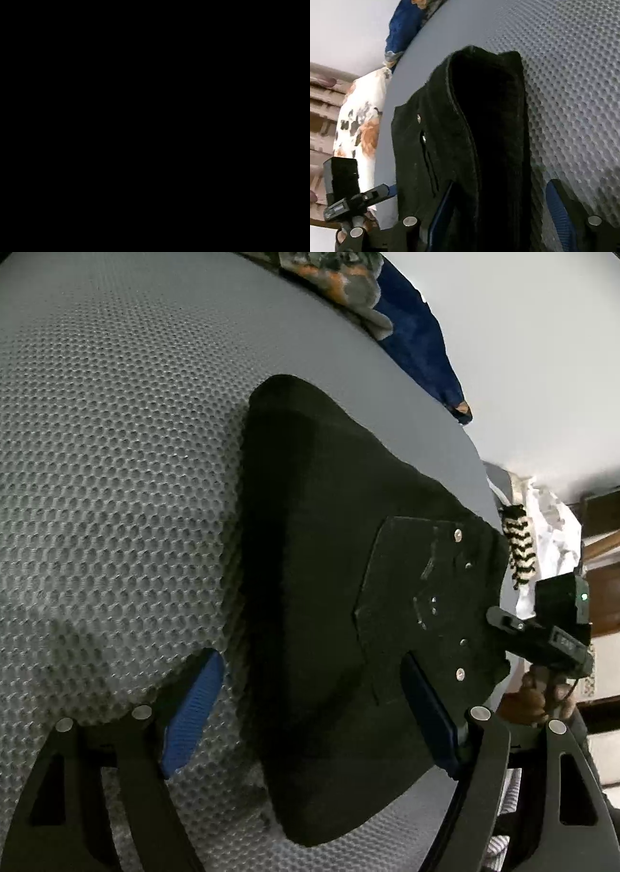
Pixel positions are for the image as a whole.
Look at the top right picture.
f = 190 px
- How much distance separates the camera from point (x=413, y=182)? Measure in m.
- It's about 0.216 m away.
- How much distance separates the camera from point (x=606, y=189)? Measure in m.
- It's about 0.079 m away.
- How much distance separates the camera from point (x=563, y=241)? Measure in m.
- It's about 0.067 m away.
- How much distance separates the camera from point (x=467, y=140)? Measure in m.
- It's about 0.109 m away.
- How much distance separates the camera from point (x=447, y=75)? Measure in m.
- It's about 0.116 m away.
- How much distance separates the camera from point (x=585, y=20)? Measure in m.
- It's about 0.109 m away.
